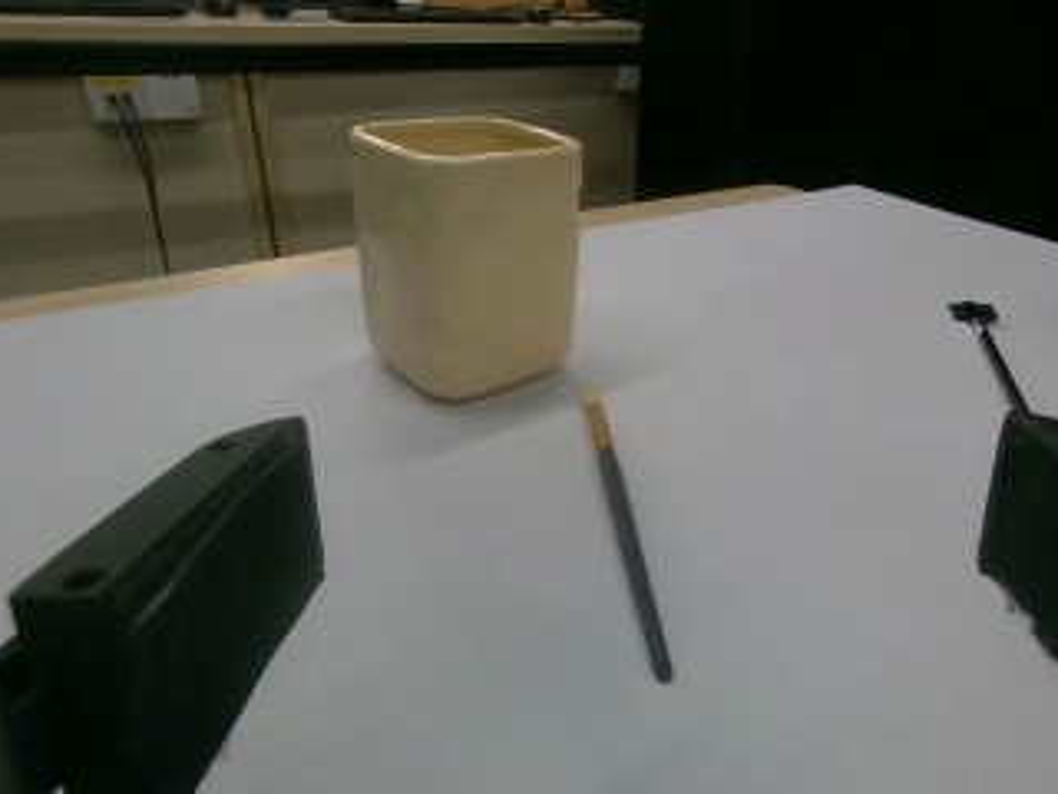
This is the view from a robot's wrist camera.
Jaw opening for the cup @ (x=467, y=253)?
A) 6.3 cm
B) 9.8 cm
=> B
Estimate depth: the cup @ (x=467, y=253).
A) 13.9 cm
B) 28.8 cm
C) 41.4 cm
D) 20.0 cm
=> B
